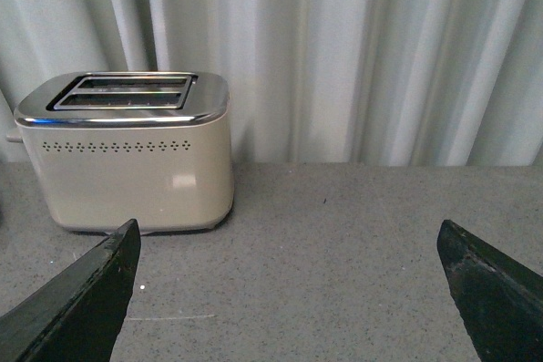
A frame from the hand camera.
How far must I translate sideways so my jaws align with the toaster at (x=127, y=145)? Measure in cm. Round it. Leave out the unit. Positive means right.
-15

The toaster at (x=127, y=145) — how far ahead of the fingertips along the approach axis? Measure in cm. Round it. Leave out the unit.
28

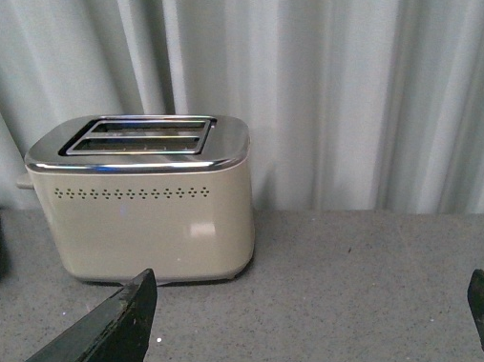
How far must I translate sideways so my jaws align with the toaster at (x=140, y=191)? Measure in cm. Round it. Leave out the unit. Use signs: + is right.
-15

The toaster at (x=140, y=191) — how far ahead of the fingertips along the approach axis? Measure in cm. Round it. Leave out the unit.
28

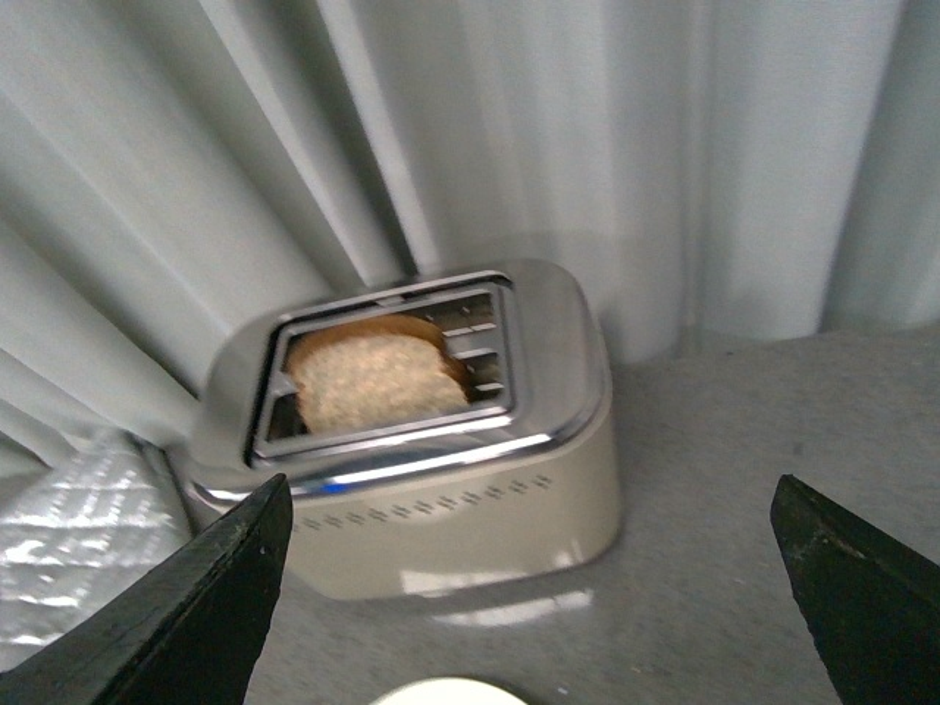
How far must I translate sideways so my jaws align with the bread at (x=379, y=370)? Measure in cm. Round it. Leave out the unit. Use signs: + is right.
-6

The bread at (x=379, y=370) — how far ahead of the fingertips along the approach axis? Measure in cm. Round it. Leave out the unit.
20

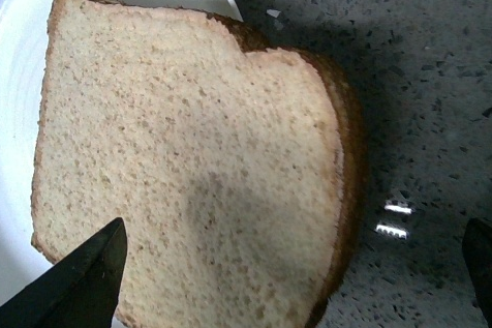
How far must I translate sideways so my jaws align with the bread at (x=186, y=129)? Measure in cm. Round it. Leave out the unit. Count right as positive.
-3

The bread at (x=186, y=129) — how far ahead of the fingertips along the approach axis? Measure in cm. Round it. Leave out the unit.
3

